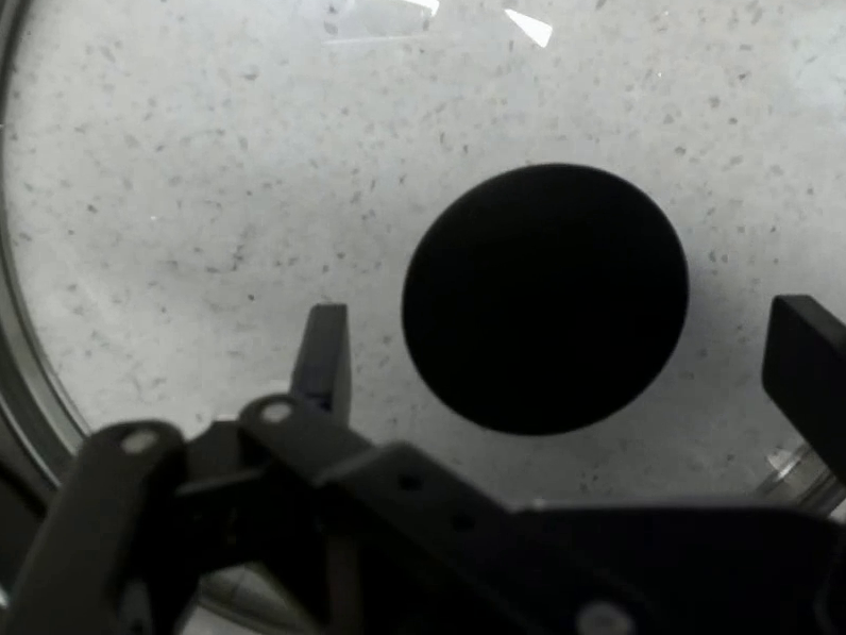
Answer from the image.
Input: What distance is the knob from the camera at (cm)?
Output: 15.1
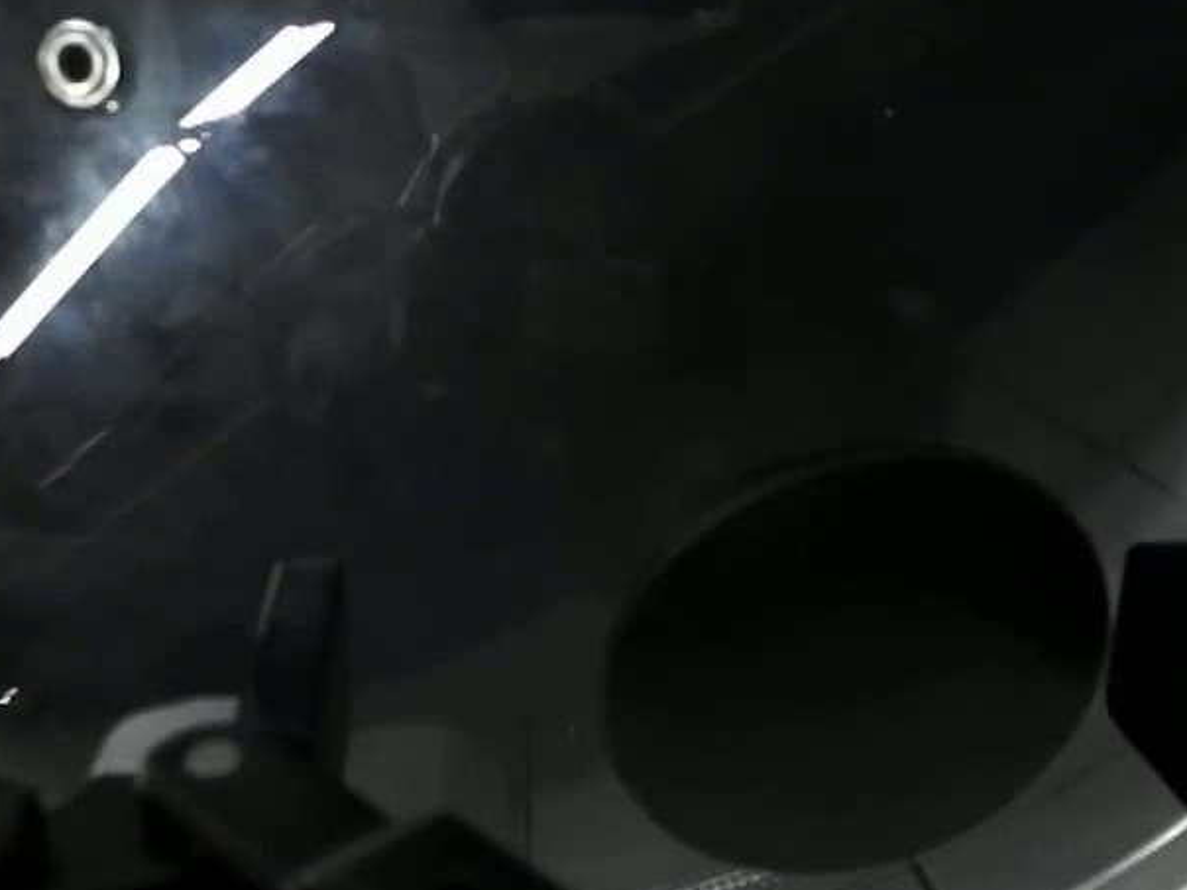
Input: What distance is the round black lid knob from the camera at (cm)?
Output: 15.8
